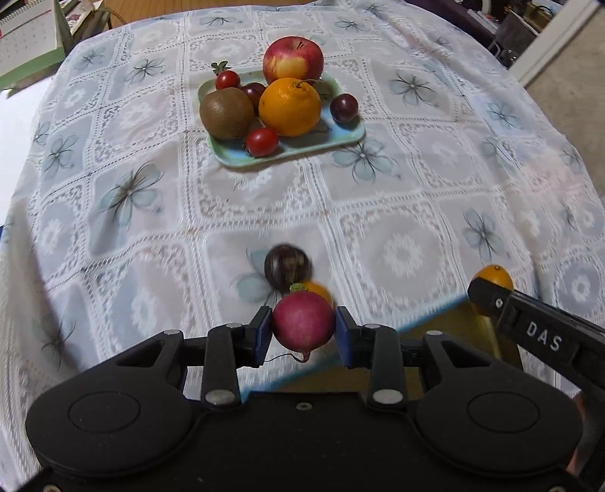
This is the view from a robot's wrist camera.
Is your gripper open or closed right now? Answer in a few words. Partly open, around an object.
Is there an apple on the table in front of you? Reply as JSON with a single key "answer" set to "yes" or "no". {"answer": "yes"}
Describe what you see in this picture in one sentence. A black gripper holds a round, reddish-pink radish above a table with a patterned lace-like cloth, with a plate of fruit and small tomatoes further back and another tool labelled DAS at the right.
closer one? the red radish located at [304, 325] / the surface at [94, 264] The red radish located at [304, 325]
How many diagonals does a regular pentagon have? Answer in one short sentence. A regular pentagon has five diagonals.
